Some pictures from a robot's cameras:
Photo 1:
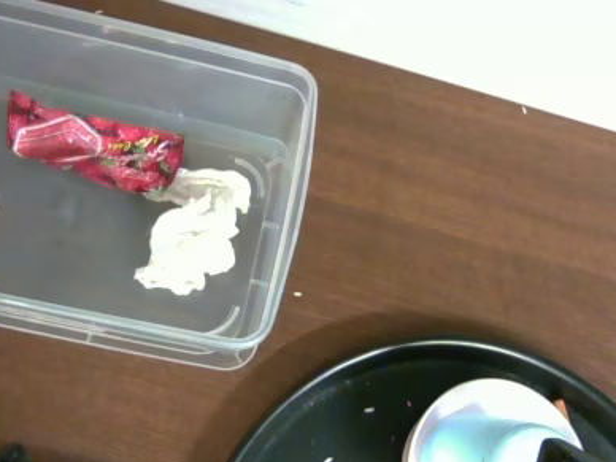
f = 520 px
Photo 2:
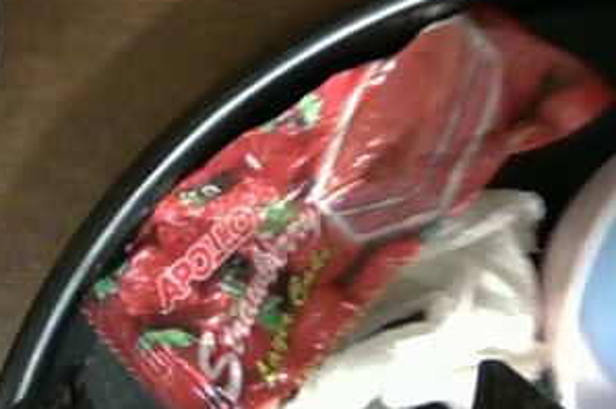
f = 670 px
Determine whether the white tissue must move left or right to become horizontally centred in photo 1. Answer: right
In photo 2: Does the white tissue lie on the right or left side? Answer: right
